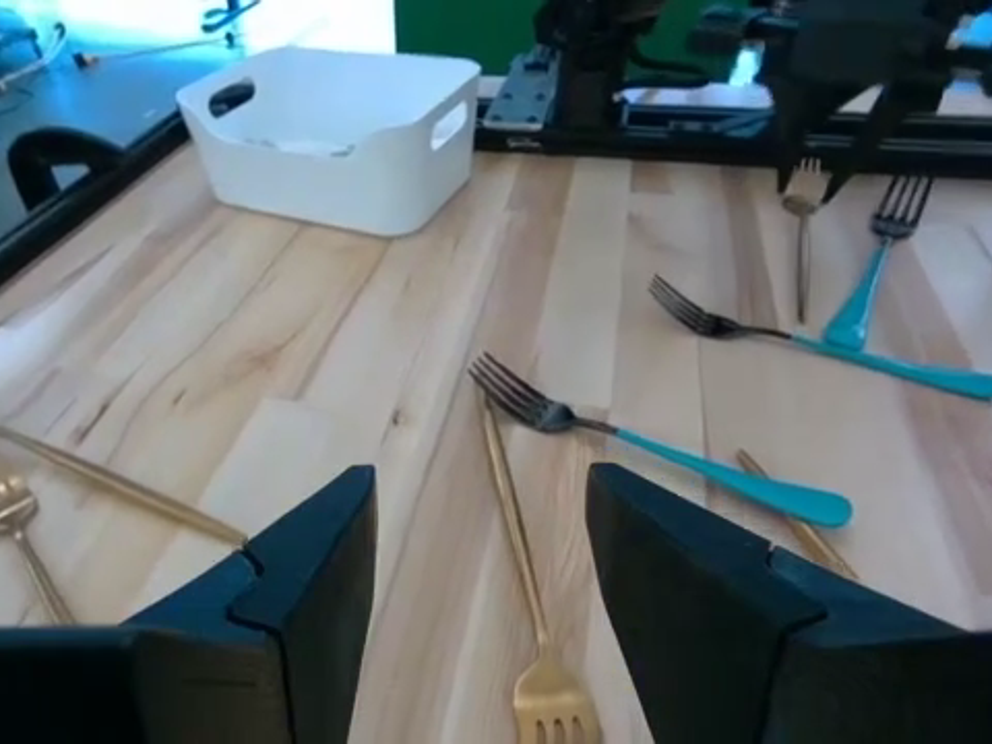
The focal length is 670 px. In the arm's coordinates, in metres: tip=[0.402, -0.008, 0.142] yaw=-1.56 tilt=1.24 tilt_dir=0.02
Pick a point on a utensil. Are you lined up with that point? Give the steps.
Utensil: at (819, 507)
Where the gripper would land, going straight down: below the image
Offset right in the image ≈ 0.149 m
Offset up in the image ≈ 0.107 m
Image right, in the arm's axes = (cos(yaw), sin(yaw)) = (cos(-1.56), sin(-1.56)) = (0.011, -1.000)
Image up, in the arm's axes = (-sin(yaw), cos(yaw)) = (1.000, 0.011)
Move = offset right * image right + offset up * image up = 0.149 * (0.011, -1.000) + 0.107 * (1.000, 0.011) = (0.109, -0.148) m
Target = tip + move = (0.402, -0.008) + (0.109, -0.148) = (0.511, -0.156) m
Length of the move = sqrt(0.109^2 + (-0.148)^2) = 0.184 m
Lined up (within 0.02 m)? 0.184 >= 0.02, so no
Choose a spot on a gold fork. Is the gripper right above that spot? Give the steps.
Gold fork: at (800, 199)
Where the gripper would land, going straight down: below the image
Offset right in the image ≈ 0.227 m
Offset up in the image ≈ 0.326 m
Image right, in the arm's axes = (cos(yaw), sin(yaw)) = (cos(-1.56), sin(-1.56)) = (0.011, -1.000)
Image up, in the arm's axes = (-sin(yaw), cos(yaw)) = (1.000, 0.011)
Move = offset right * image right + offset up * image up = 0.227 * (0.011, -1.000) + 0.326 * (1.000, 0.011) = (0.328, -0.223) m
Target = tip + move = (0.402, -0.008) + (0.328, -0.223) = (0.730, -0.231) m
Length of the move = sqrt(0.328^2 + (-0.223)^2) = 0.397 m
Lined up (within 0.02 m)? 0.397 >= 0.02, so no
